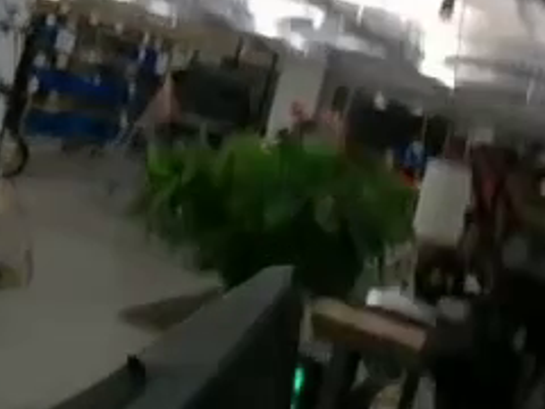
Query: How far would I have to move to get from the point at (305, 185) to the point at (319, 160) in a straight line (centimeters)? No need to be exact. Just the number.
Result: 4
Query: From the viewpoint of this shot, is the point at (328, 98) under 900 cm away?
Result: yes
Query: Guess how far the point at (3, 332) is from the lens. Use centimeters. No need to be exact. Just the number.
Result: 381
